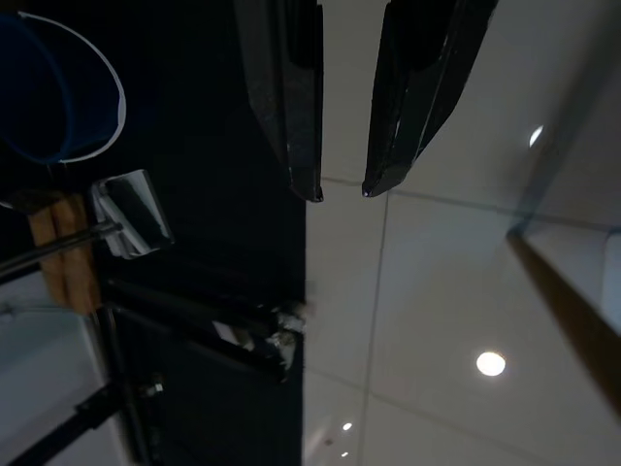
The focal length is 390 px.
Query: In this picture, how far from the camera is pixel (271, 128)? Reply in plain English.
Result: The depth at pixel (271, 128) is 0.077 metres.
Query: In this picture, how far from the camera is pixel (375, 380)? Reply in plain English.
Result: The depth at pixel (375, 380) is 1.000 metres.
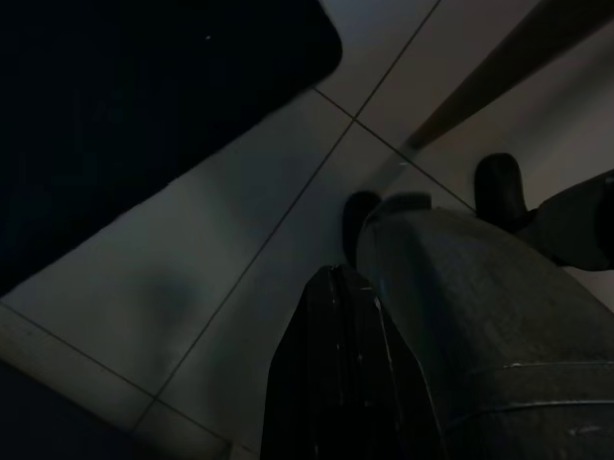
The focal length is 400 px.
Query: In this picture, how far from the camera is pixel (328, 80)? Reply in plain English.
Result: The depth at pixel (328, 80) is 0.613 metres.
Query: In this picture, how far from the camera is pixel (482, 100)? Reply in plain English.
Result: The depth at pixel (482, 100) is 0.418 metres.
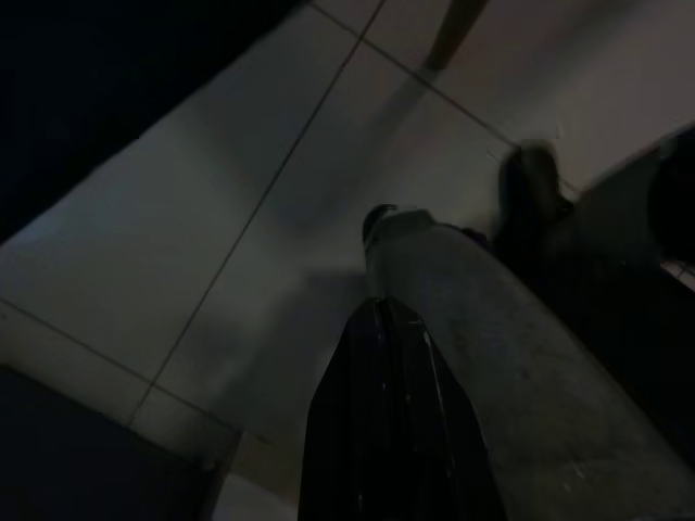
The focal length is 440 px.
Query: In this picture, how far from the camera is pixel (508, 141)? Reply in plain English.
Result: The depth at pixel (508, 141) is 0.615 metres.
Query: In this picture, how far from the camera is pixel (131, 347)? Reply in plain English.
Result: The depth at pixel (131, 347) is 0.652 metres.
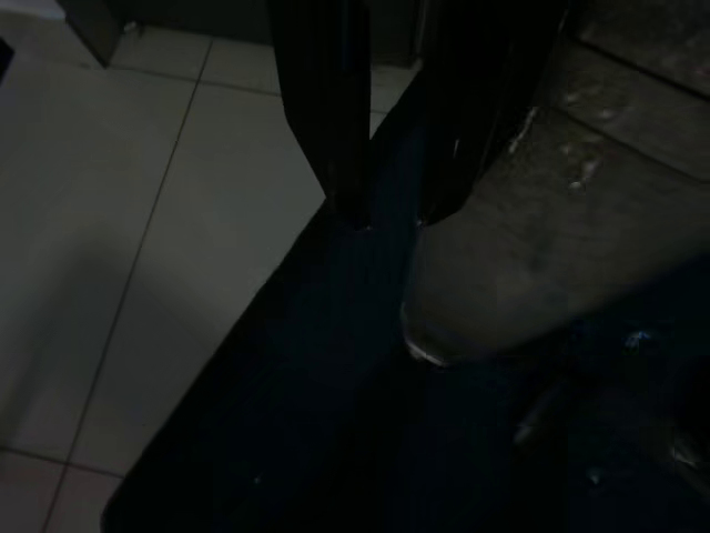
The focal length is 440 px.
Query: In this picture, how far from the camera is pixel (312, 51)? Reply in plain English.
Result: The depth at pixel (312, 51) is 0.065 metres.
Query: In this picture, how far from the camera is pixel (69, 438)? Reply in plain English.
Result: The depth at pixel (69, 438) is 0.592 metres.
